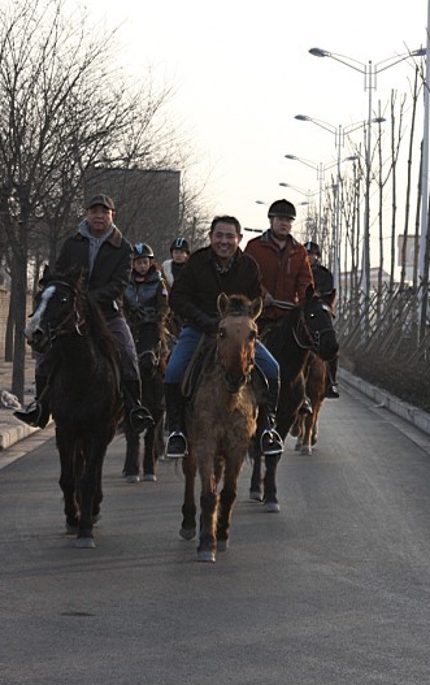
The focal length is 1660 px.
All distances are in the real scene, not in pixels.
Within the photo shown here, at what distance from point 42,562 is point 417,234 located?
3013 cm

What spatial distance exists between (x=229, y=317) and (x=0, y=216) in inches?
626

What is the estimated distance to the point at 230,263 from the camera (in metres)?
11.9

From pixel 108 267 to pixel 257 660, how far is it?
521 centimetres

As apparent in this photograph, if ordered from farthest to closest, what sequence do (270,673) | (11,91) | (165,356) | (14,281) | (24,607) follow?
(14,281) > (11,91) > (165,356) > (24,607) > (270,673)

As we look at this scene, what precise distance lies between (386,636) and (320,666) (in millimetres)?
862

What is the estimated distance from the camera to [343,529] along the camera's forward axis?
12380 millimetres

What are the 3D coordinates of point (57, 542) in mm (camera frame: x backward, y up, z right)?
(-11429, -1375, -1080)

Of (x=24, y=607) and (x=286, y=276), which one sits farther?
(x=286, y=276)

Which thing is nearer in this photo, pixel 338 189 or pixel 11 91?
pixel 11 91

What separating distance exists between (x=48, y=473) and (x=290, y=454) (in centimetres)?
376

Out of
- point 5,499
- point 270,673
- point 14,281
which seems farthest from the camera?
point 14,281

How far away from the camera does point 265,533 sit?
1212cm

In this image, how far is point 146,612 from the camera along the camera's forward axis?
8842mm

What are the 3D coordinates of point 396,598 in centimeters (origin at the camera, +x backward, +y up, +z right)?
(-944, -145, 103)

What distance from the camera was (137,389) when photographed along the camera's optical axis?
39.7ft

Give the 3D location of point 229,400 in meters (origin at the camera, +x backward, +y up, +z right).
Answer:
(-10.91, -0.38, 0.09)

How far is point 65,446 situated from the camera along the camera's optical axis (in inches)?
455

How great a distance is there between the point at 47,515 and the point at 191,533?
1625 millimetres

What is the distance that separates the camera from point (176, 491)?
584 inches

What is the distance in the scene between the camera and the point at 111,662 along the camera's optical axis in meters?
7.55

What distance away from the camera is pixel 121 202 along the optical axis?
39.1m

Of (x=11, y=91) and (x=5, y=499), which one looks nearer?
(x=5, y=499)
